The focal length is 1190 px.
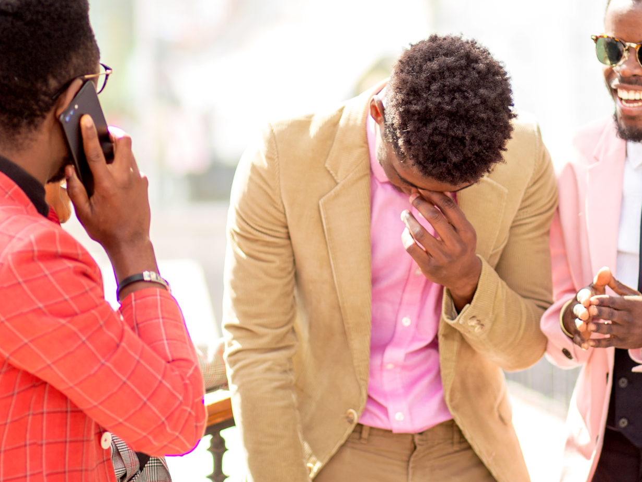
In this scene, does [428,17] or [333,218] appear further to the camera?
[428,17]

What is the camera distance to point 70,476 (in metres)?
2.16

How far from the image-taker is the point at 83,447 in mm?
2186

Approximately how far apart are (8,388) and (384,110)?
1.05 m

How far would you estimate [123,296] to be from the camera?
7.19 ft

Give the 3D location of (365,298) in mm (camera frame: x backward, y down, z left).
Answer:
(-2792, 134, -105)

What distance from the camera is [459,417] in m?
2.79

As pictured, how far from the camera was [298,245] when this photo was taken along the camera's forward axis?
283 centimetres

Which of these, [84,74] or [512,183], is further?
[512,183]

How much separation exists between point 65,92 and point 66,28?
112mm

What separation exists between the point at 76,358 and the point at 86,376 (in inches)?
1.4

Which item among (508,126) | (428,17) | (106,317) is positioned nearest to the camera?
(106,317)

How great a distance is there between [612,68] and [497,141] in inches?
22.7

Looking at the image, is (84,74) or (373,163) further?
(373,163)

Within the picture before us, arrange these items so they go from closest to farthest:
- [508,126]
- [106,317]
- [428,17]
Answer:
[106,317], [508,126], [428,17]

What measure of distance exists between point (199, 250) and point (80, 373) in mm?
12882

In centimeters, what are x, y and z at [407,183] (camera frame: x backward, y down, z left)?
(-265, -13, -19)

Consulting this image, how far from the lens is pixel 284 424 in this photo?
9.09 ft

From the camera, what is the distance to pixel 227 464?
20.8 feet

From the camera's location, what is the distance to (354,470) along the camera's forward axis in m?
2.82

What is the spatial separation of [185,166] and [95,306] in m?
12.9

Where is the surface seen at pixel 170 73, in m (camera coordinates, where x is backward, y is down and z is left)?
(-14.93, -2.08, 1.86)

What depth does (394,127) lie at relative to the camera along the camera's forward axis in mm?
2592
